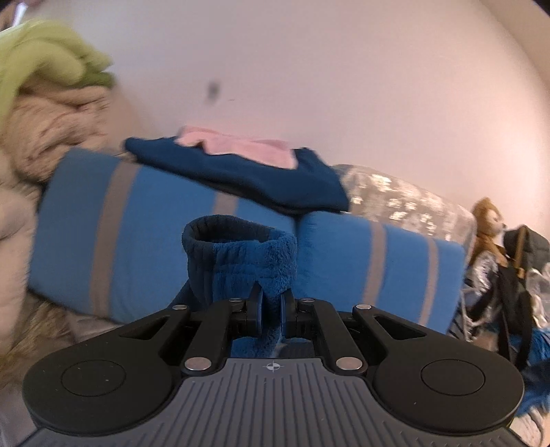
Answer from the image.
distance camera to point x=444, y=100 - 30.3 inches
further back: point x=366, y=97 or point x=248, y=178 - point x=366, y=97
point x=123, y=405 depth value - 1.6 inches
